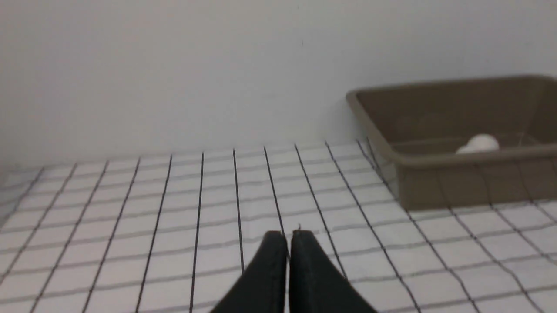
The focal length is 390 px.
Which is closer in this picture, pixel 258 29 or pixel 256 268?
pixel 256 268

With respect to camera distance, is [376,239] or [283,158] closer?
[376,239]

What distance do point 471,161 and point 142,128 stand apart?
45.7cm

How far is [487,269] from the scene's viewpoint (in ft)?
1.362

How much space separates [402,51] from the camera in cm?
56.7

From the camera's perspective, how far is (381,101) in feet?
1.918

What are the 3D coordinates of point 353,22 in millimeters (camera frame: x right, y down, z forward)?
(101, -191, 541)

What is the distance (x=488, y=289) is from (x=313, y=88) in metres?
0.347

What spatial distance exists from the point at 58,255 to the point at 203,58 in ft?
1.031

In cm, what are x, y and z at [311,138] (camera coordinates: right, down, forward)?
(5.1, -3.7, 63.5)

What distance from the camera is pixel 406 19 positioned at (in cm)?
54.6

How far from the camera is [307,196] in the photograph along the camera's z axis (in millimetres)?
567

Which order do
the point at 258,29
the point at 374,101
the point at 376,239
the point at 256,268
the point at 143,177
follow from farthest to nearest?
the point at 143,177 → the point at 374,101 → the point at 258,29 → the point at 376,239 → the point at 256,268

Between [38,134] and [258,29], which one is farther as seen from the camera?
[38,134]

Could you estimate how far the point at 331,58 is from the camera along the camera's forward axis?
56.6 centimetres

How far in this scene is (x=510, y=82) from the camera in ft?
1.905

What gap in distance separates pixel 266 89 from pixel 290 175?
5.56 inches

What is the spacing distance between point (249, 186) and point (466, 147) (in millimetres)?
328

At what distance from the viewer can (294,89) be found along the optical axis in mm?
588

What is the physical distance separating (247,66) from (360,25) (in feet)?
0.547

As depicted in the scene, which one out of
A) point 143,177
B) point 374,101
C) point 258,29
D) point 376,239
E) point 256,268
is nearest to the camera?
point 256,268

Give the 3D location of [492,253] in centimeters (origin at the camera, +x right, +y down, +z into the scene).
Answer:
(23.4, 10.2, 43.5)

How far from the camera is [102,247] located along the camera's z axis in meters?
0.492
